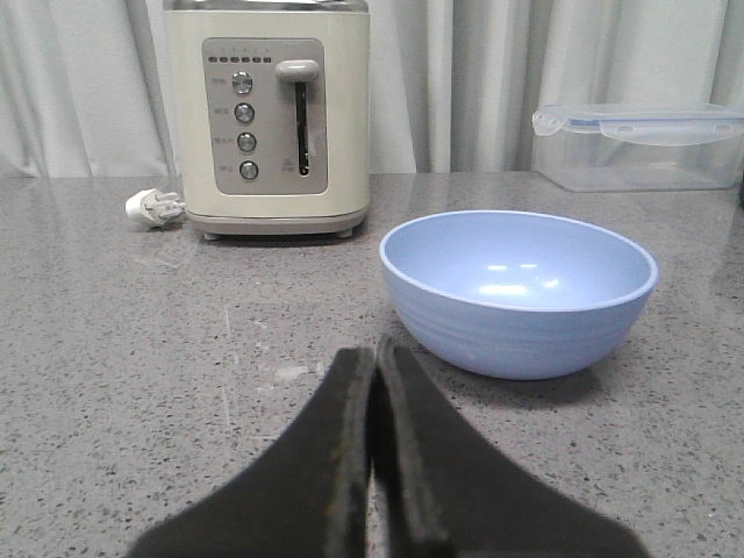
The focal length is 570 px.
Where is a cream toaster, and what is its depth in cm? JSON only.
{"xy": [270, 116], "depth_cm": 40.7}
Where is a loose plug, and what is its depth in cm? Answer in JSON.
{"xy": [155, 206], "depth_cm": 47.8}
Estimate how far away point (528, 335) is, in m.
0.24
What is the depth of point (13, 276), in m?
0.40
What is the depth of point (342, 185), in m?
0.44
